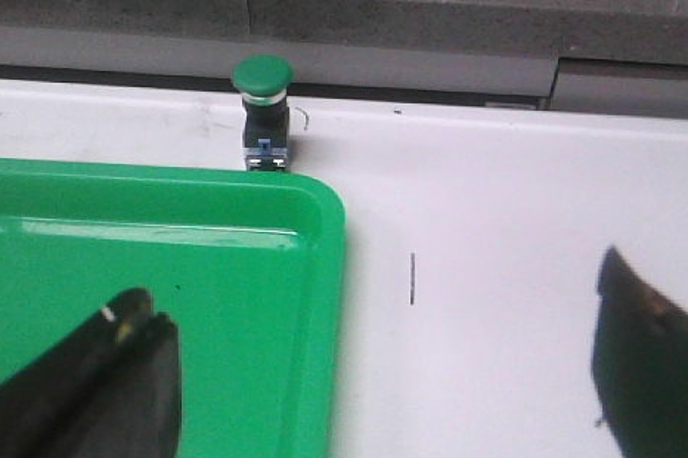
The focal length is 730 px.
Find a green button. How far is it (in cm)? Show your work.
Location: (260, 76)
Opposite edges: (232, 76), (293, 76)
Span in pixels = 293 - 232 = 61 px
True span: about 3.7 cm
Distance from the camera = focal length * true span / span in pixels = 730 * 3.7 / 61 = 44.3 cm
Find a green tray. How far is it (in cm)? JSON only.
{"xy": [14, 248], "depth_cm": 43.8}
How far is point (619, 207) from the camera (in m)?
0.485
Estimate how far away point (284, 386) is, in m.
0.378
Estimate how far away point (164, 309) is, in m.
0.411
